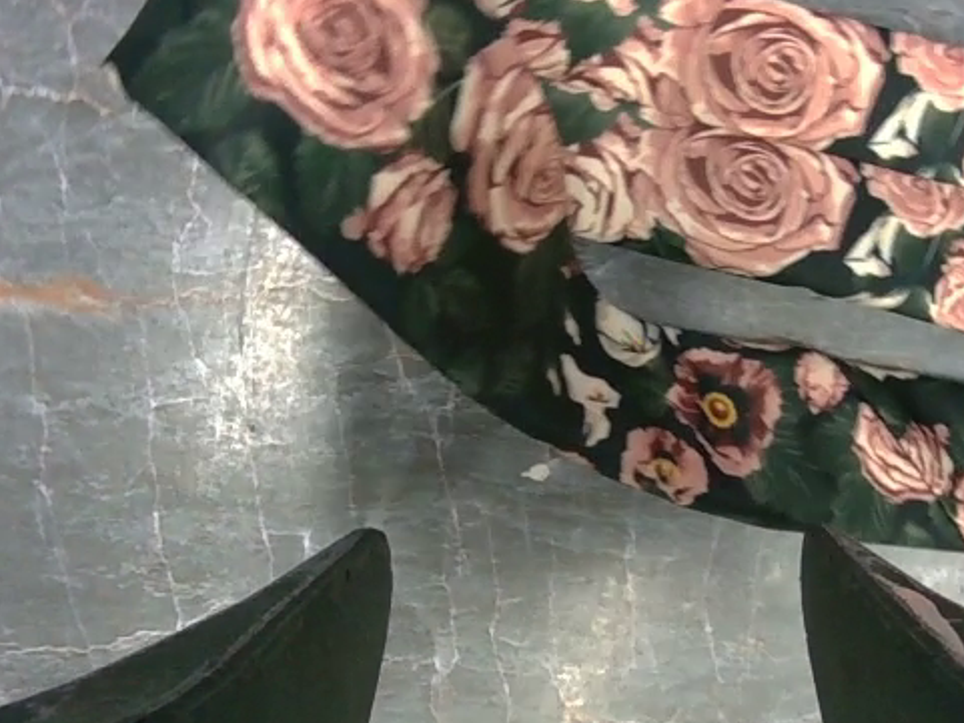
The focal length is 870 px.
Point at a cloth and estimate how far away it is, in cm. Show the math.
Position in the image: (946, 201)
Edge pixels: (720, 513), (842, 17)
Size in the image = sqrt((842 - 720)^2 + (513 - 17)^2) = 511 px
Real size ≈ 8.6 cm
Distance = focal length * real size / size in the image = 870 * 8.6 / 511 = 14.6 cm
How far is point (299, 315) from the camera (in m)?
0.151
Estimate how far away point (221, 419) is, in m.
0.154
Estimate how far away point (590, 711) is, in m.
0.179
